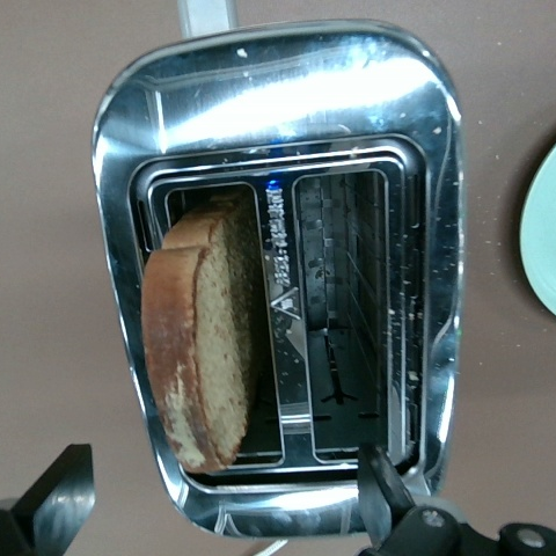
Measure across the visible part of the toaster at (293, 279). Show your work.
Physical span ≈ 15.0 cm
Opposite edges: (113, 287), (461, 272)
Span in the image = √((461 - 113)² + (287 - 272)²) = 348 px
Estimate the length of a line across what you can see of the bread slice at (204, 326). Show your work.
Physical span ≈ 10.8 cm
Opposite edges: (194, 210), (218, 469)
Span in the image = √((218 - 194)² + (469 - 210)²) = 260 px
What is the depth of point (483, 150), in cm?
34.0
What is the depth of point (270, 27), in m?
0.162
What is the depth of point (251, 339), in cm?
24.5
